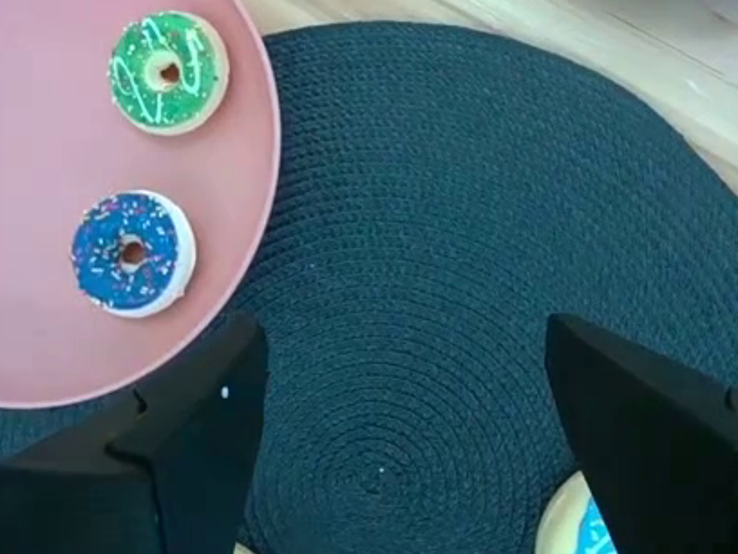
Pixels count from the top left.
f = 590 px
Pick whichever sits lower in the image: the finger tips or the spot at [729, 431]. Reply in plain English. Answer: The spot at [729, 431] is lower in the image.
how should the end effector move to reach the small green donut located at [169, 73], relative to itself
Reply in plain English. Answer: About 0.082 meters left, 0.035 meters up and 0.143 meters forward.
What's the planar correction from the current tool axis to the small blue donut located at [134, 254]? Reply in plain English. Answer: The alignment correction needed for the small blue donut located at [134, 254] in the tool frame is 0.097 meters left and 0.033 meters down.
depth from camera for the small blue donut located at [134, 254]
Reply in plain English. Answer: Estimated at 0.233 meters.
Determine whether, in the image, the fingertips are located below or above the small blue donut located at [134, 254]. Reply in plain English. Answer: In the image, the fingertips are below the small blue donut located at [134, 254].
